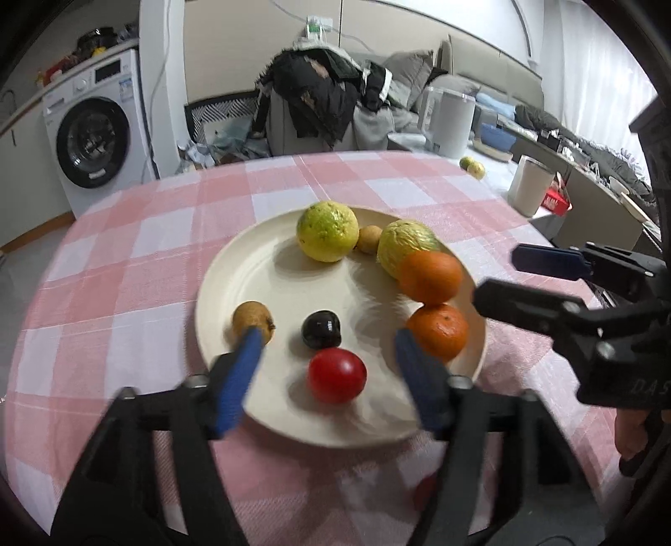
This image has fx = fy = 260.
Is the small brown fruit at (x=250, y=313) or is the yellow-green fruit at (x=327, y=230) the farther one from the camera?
The yellow-green fruit.
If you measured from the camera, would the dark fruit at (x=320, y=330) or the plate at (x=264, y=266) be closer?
The dark fruit.
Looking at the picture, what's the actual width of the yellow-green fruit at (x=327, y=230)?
0.047 m.
